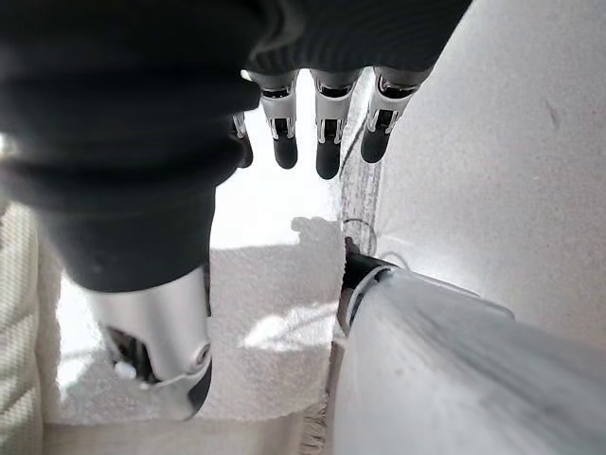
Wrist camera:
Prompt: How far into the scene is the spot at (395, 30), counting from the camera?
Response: Roughly 0.071 m.

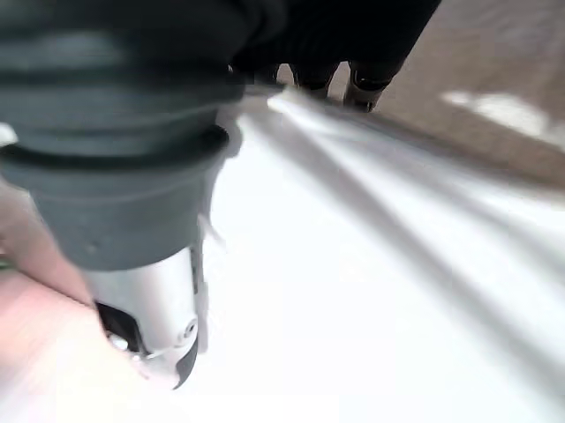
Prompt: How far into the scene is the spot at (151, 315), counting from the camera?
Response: Roughly 0.200 m.

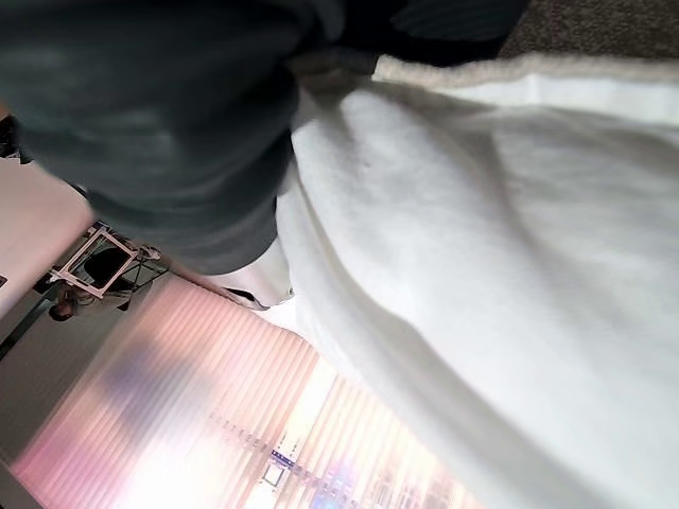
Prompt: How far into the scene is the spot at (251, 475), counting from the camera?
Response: Roughly 1.341 m.

